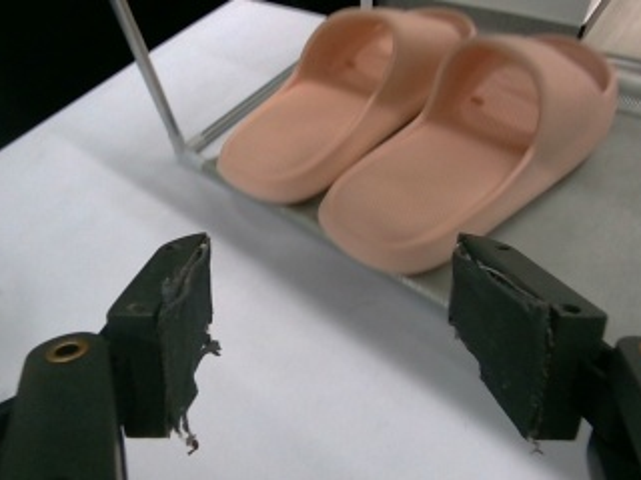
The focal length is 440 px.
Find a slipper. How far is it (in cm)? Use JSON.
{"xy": [513, 121], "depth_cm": 31.3}
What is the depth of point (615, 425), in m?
0.066
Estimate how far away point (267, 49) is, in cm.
45.8
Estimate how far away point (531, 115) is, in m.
0.314
